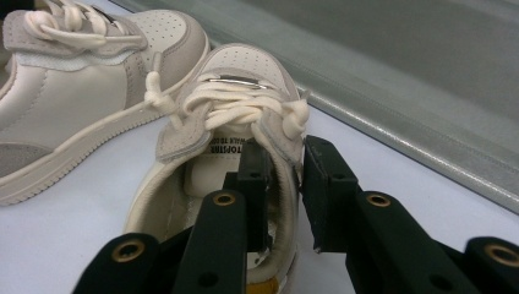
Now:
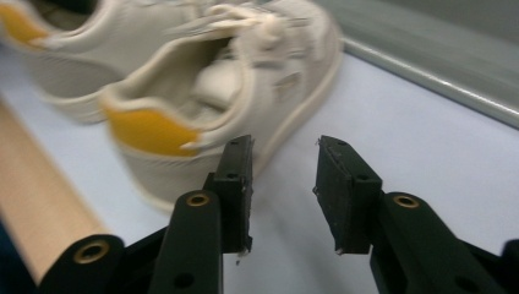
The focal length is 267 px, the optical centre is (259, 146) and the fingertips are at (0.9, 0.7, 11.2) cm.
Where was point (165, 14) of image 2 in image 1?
[103, 75]
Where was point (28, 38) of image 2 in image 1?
out of view
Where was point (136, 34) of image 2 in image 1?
[63, 105]
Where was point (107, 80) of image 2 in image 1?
[28, 159]
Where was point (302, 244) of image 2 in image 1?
out of view
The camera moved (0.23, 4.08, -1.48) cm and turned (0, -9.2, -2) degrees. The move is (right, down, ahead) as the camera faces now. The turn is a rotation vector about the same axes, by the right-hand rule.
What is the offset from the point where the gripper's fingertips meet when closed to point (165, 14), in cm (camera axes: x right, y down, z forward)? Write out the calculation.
In image 1: (103, 75)
Lens distortion: small
With the camera's turn undone = (103, 75) rotated by (0, 9.2, 2) degrees = (158, 76)
Disparity in y = 76 - 14 = 62 px
Pixels from centre = 76 - 146 = -70 px
Depth = (focal length × move down - pixels from centre × move ahead) / disparity = (267 × 4.08 - (-70) × (-1.48)) / 62 = (1089.36 - 103.6) / 62 = 985.76 / 62 = 15.9 cm
Right of the camera = (x - centre x) × depth / focal length = (165 - 259) × 15.9 / 267 = -5.6 cm
Down from the camera = (y - centre y) × depth / focal length = (14 - 146) × 15.9 / 267 = -7.9 cm
From the fingertips = (right, down, depth) - fingertips = (-5.6, -7.9, 15.9) - (0.9, 0.7, 11.2) = (-6.5, -8.6, 4.7) cm
Between the fingers? no
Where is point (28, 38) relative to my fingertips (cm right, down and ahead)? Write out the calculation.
In image 1: out of view, so can't triangulate
Estimated depth ≈ 12.8 cm
Right of the camera = (x - centre x) × depth / focal length = (28 - 259) × 12.8 / 267 = -11.1 cm
Down from the camera = (y - centre y) × depth / focal length = (38 - 146) × 12.8 / 267 = -5.2 cm
From the fingertips = (right, down, depth) - fingertips = (-11.1, -5.2, 12.8) - (0.9, 0.7, 11.2) = (-12.0, -5.9, 1.6) cm
Between the fingers? no
